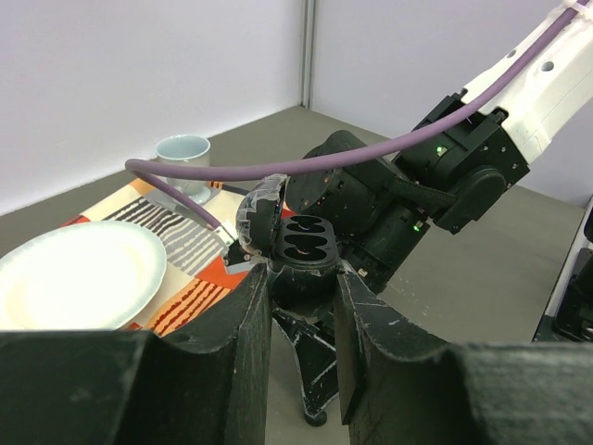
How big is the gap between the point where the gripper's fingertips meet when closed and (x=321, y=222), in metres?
0.021

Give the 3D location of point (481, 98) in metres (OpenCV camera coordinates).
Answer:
(0.124, -0.085, 0.246)

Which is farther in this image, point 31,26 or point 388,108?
point 388,108

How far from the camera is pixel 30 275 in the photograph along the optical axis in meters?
0.436

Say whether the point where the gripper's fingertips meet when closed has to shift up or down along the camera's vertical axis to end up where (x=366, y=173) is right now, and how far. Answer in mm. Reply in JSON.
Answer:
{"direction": "up", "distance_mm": 53}

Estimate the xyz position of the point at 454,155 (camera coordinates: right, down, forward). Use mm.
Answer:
(108, -48, 254)

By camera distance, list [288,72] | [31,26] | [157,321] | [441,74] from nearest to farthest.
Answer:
[157,321] → [31,26] → [441,74] → [288,72]

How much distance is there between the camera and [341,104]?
38.79 inches

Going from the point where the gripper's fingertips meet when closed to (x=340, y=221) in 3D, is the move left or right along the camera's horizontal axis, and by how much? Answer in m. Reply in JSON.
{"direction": "right", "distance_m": 0.027}

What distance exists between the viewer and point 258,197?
11.8 centimetres

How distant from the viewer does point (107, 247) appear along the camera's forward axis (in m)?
0.483

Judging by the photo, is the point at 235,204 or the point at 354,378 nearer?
the point at 354,378

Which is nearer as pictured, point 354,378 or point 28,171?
point 354,378

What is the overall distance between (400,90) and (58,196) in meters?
0.747

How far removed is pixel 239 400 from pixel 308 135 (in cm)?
82.3

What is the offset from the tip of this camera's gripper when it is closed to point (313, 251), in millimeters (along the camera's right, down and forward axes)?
(4, -9, -18)

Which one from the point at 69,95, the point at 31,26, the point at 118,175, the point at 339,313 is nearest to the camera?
the point at 339,313

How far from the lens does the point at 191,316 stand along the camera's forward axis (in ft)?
1.400

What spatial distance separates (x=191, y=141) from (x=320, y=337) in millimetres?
426

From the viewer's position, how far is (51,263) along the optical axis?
17.97 inches

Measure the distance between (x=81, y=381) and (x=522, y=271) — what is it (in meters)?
0.599

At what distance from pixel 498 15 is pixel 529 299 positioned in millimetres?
530

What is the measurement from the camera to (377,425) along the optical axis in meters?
0.064

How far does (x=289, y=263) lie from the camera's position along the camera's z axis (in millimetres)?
119

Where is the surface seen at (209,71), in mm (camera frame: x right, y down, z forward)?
(-199, -329, 783)

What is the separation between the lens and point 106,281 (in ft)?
1.477

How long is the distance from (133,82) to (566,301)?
0.778 meters
